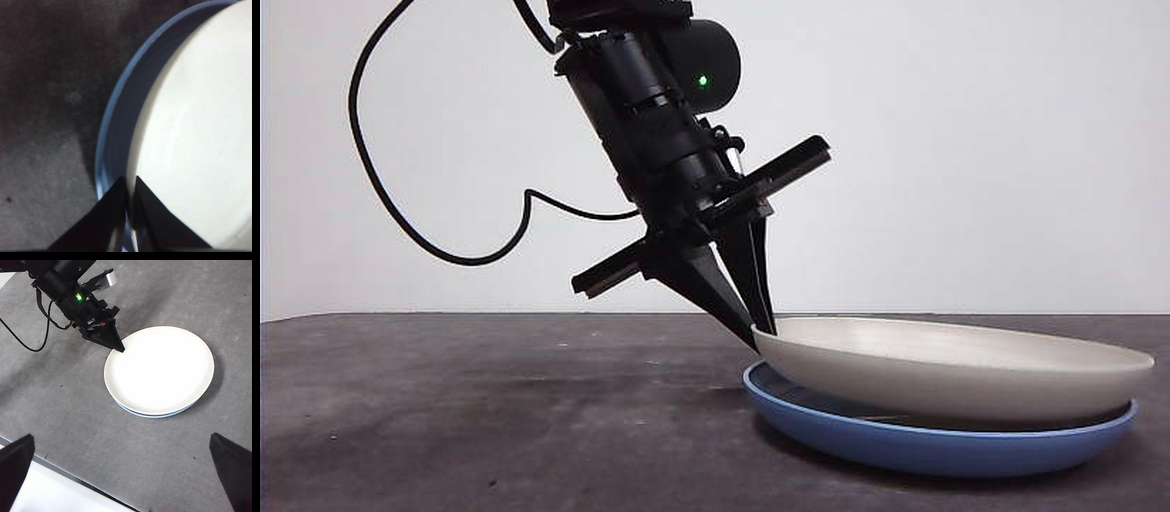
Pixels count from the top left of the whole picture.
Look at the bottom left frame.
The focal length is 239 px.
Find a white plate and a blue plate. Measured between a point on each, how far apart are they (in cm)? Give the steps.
White plate: at (160, 369), depth: about 48.9 cm
Blue plate: at (145, 415), depth: about 43.1 cm
Offset across the image: about 9.5 cm
Depth offset = 48.9 - 43.1 = 5.8 cm
Total distance = sqrt(offset across the image^2 + depth offset^2) = sqrt(9.5^2 + 5.8^2) = 11.1 cm
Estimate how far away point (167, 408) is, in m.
0.436
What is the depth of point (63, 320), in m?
0.659
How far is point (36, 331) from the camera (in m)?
0.668
